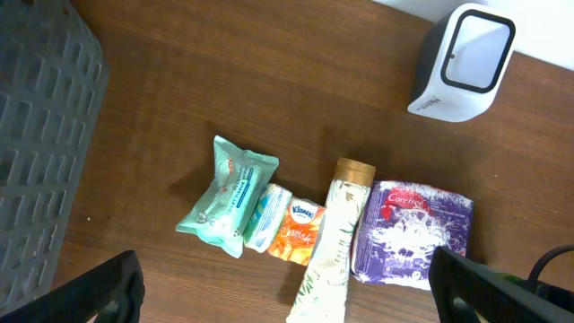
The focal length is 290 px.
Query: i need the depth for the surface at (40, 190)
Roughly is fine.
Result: Maybe 260 mm.
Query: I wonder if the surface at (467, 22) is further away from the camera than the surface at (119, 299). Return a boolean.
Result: True
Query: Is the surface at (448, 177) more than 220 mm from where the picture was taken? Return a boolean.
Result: True
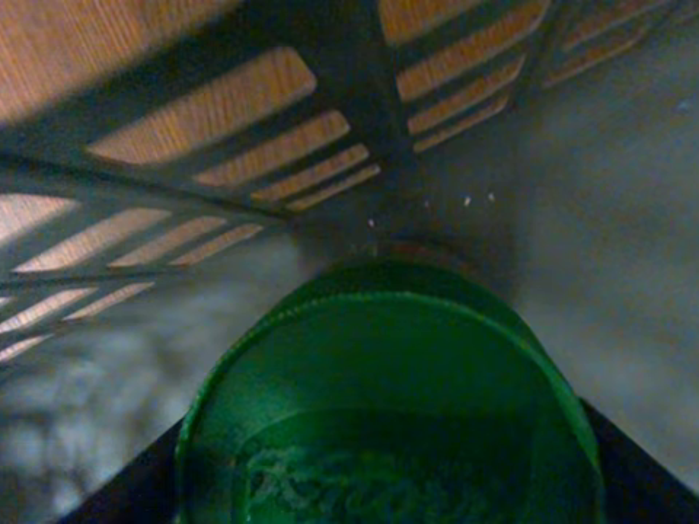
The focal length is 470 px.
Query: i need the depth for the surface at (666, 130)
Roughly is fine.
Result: Maybe 136 mm.
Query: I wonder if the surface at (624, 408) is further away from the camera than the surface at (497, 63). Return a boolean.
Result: True
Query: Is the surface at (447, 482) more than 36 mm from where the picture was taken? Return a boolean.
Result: True
